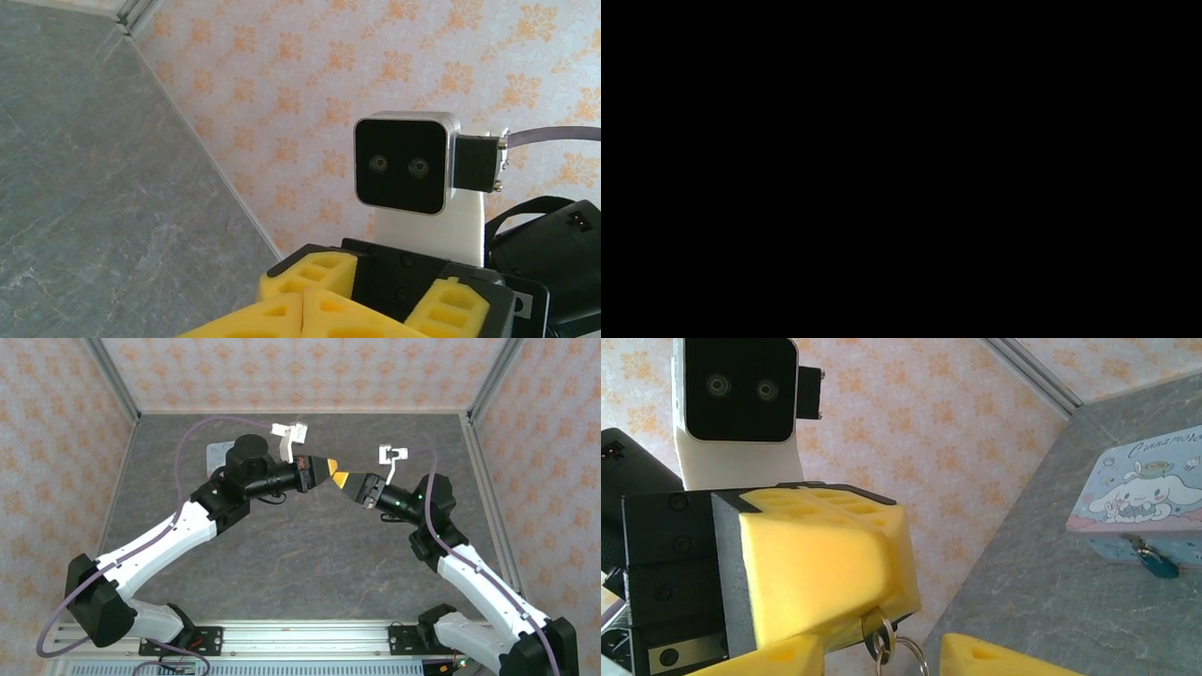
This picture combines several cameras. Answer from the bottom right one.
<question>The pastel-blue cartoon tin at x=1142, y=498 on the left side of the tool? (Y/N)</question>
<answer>N</answer>
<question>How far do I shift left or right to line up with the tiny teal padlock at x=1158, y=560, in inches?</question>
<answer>right by 11.3 in</answer>
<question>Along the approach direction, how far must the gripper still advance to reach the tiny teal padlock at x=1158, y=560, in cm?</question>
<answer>27.2 cm</answer>
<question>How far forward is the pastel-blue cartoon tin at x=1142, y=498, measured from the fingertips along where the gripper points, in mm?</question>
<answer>302 mm</answer>
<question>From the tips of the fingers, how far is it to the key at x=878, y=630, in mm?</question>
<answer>6 mm</answer>
